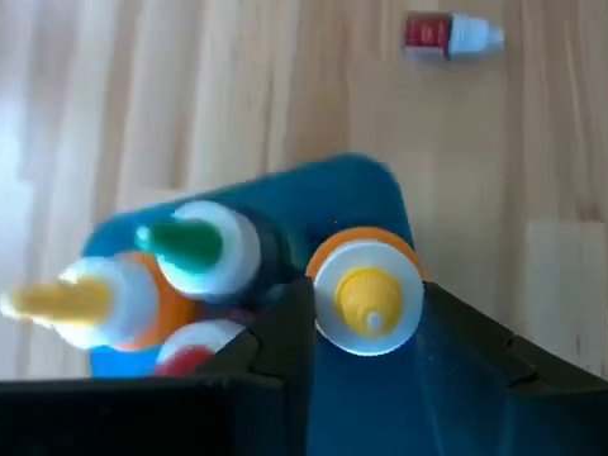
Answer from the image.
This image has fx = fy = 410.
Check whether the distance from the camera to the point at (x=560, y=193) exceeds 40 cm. No
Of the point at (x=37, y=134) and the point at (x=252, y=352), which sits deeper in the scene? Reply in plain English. I think the point at (x=37, y=134).
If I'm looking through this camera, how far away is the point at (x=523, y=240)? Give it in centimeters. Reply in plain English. Looks like 18.5 cm.
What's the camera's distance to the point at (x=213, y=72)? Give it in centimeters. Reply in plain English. Roughly 24.3 cm from the viewpoint.
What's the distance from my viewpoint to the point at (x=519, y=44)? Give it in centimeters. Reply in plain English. Approximately 19.9 cm.
